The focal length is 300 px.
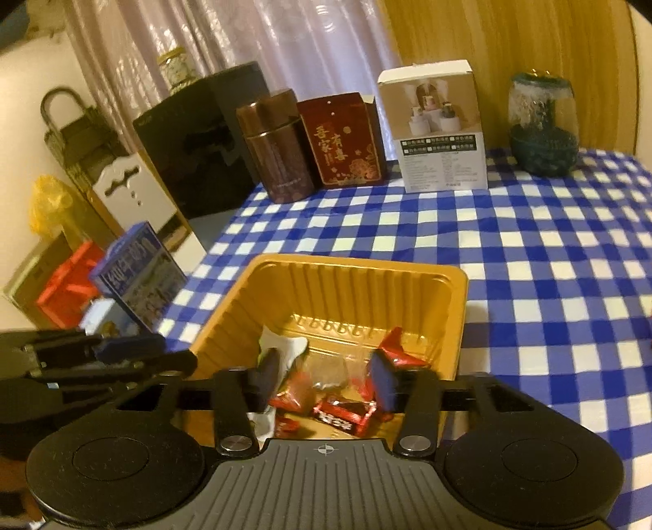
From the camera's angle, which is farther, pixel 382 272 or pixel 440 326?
pixel 382 272

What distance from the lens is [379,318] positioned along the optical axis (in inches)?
11.33

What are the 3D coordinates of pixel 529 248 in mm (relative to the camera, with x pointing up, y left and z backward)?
(39, -239, -296)

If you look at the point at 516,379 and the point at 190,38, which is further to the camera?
the point at 190,38

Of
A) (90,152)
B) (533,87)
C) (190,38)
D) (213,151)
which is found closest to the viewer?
(533,87)

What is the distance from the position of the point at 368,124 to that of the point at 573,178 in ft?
1.16

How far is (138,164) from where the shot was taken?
1156mm

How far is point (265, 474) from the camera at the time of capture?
0.05m

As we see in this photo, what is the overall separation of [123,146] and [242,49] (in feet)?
3.84

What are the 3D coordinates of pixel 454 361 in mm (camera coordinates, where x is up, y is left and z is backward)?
(-51, -84, -180)

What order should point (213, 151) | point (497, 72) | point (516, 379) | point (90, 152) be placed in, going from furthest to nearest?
point (90, 152)
point (213, 151)
point (497, 72)
point (516, 379)

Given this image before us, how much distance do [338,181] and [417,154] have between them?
0.510ft

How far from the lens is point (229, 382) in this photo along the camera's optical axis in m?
0.09

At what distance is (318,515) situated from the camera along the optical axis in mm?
39

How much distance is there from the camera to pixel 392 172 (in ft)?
1.67

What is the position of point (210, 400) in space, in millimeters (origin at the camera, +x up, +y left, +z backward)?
(-35, 34, -81)

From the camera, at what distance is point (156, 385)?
0.253 feet

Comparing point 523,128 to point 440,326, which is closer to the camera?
point 440,326

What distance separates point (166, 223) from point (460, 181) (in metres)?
1.36

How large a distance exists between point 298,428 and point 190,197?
80.8 cm

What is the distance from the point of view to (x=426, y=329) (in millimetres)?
266

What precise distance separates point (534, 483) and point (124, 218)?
1.41 m

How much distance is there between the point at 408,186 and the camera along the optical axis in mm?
448
